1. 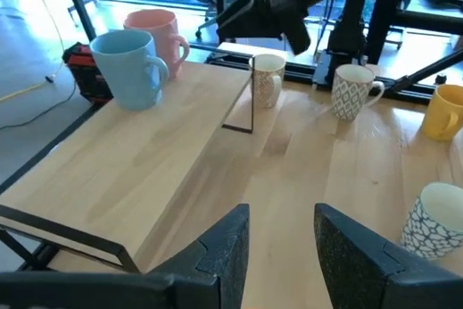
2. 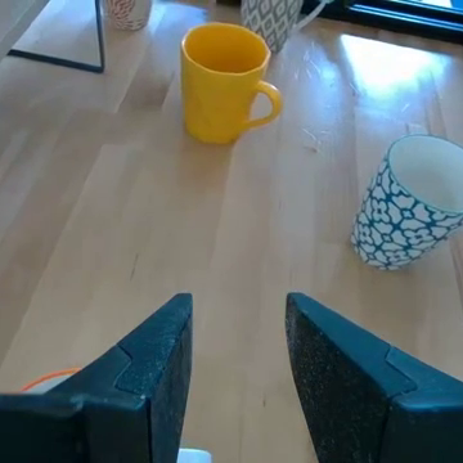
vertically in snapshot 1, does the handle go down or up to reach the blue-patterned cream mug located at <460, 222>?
Down.
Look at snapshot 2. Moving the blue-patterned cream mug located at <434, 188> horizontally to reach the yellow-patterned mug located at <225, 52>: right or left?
Left.
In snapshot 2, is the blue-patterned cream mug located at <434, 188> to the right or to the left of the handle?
Right.
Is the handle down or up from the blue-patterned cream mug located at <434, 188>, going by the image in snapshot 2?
Up.
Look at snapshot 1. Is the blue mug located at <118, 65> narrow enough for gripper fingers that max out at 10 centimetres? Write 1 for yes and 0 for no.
1
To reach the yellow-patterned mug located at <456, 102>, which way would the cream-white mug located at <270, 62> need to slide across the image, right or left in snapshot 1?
Right.
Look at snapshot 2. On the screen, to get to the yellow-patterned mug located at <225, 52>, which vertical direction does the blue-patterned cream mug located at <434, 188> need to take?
Up.
